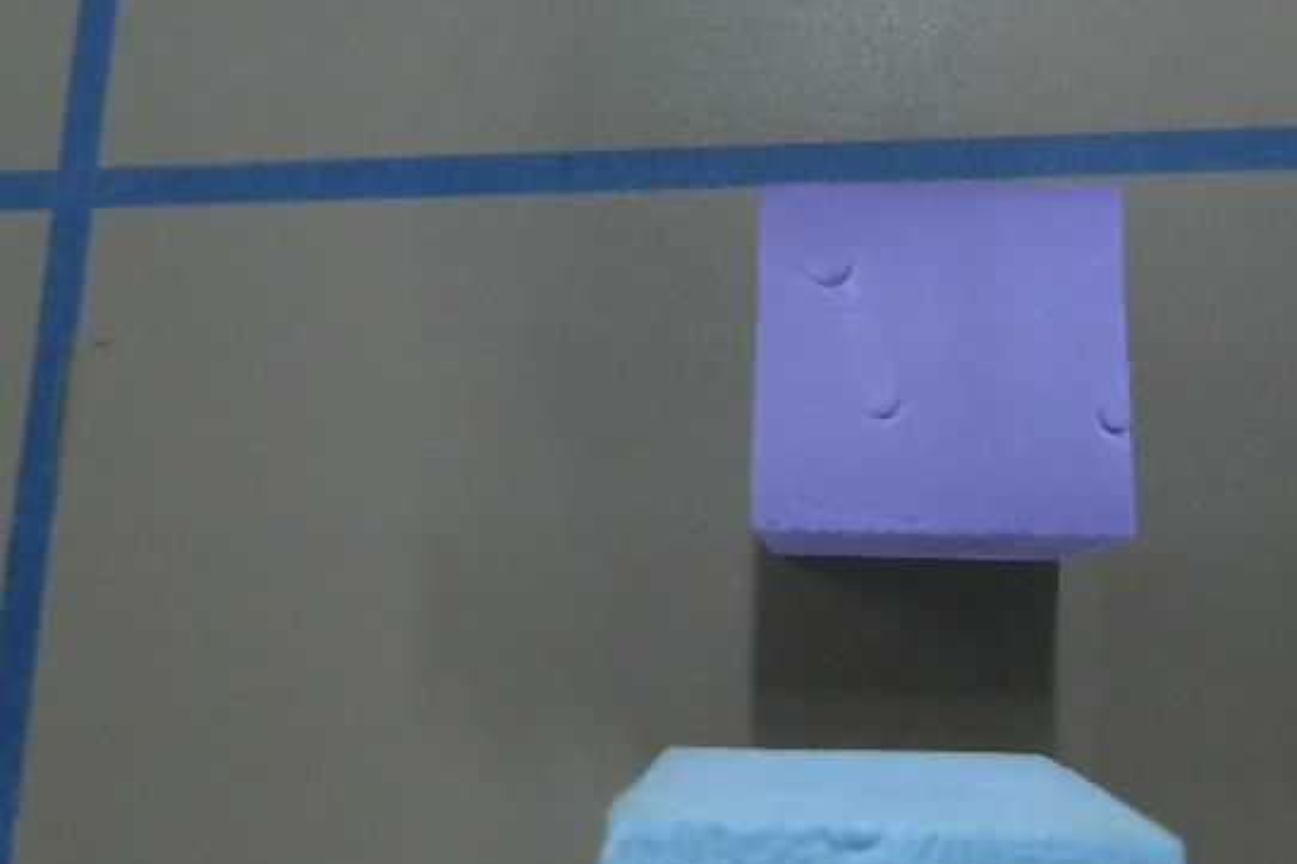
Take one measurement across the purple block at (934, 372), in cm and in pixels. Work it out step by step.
Real span ≈ 5.6 cm
Edge pixels: (757, 372), (1128, 372)
Span in the image = 1128 - 757 = 371 px
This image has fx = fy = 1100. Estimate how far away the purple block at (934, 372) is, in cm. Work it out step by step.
Depth = focal length · real span / span in the image = 1100 · 5.6 / 371 = 16.6 cm
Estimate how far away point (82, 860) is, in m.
0.21
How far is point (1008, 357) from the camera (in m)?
0.17
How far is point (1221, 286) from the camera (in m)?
0.22
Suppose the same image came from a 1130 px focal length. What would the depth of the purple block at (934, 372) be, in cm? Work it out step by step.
Depth = focal length · real span / span in the image = 1130 · 5.6 / 371 = 17.1 cm
